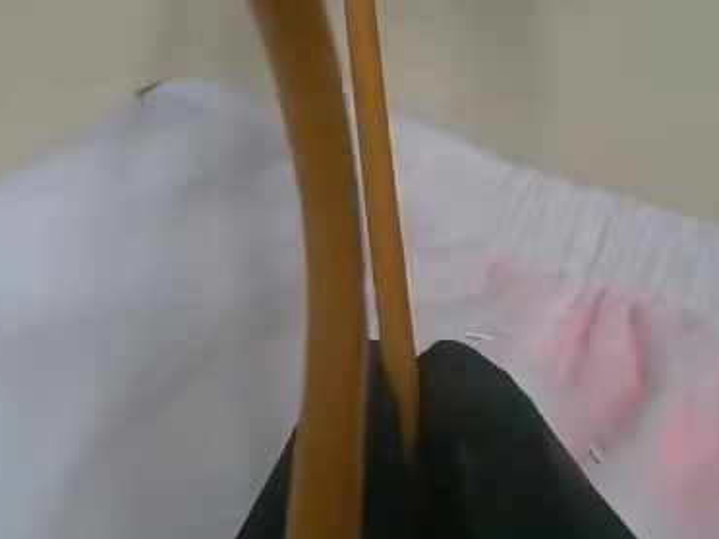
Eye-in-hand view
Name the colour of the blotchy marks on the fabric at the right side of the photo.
Pink

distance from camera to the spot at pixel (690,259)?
Around 230 mm.

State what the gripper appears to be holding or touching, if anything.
Unclear; possibly the white fabric

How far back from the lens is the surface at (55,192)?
Around 242 mm.

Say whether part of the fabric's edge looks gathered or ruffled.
Yes

